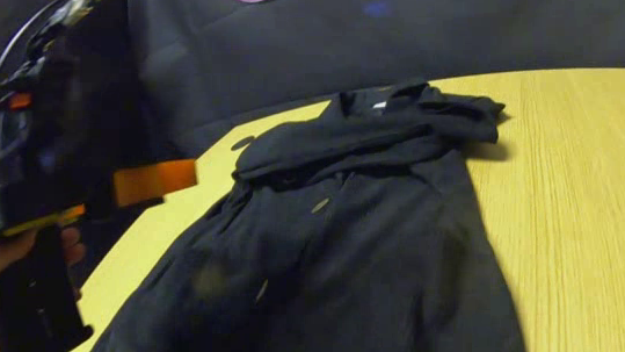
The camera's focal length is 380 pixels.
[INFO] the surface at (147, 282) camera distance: 42.1 cm
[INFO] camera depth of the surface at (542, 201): 26.8 cm
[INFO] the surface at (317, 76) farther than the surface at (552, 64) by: 31.3 cm
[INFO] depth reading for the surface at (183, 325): 31.6 cm
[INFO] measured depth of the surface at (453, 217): 28.8 cm
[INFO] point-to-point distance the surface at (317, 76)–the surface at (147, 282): 69.9 cm
